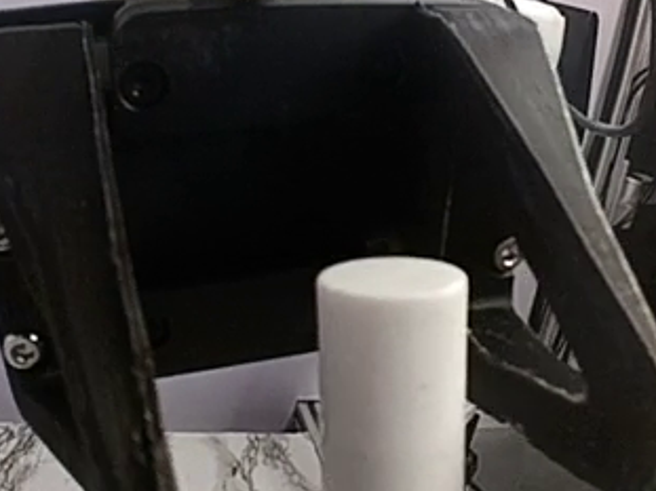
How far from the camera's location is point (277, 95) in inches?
4.61

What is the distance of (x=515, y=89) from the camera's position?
0.324ft

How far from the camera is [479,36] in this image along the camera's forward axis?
0.349 feet

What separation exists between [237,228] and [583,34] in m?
0.363

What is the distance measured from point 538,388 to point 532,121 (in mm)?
37

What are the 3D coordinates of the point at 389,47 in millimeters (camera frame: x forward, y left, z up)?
(119, -10, 34)

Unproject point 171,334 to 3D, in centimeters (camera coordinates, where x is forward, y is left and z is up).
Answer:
(13.0, 2.9, -1.6)

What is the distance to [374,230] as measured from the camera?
13.5 cm

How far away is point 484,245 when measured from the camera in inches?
4.93

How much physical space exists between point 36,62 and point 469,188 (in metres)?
0.071

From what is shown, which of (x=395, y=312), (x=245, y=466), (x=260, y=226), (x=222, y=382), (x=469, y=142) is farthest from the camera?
(x=222, y=382)

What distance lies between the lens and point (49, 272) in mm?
71

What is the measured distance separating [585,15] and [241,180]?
36.1 centimetres

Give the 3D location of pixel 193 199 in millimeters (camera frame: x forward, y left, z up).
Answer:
(121, 23, 8)

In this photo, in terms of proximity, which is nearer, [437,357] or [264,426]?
[437,357]

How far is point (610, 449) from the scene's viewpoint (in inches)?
3.11

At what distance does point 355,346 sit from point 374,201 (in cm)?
6.7

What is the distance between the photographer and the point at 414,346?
0.066m

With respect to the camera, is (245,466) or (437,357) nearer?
(437,357)

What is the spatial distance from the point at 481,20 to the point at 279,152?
41 millimetres

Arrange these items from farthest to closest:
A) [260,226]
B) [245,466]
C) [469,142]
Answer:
[245,466] → [260,226] → [469,142]

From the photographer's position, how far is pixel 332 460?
73 millimetres

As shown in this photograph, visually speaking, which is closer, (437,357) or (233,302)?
(437,357)
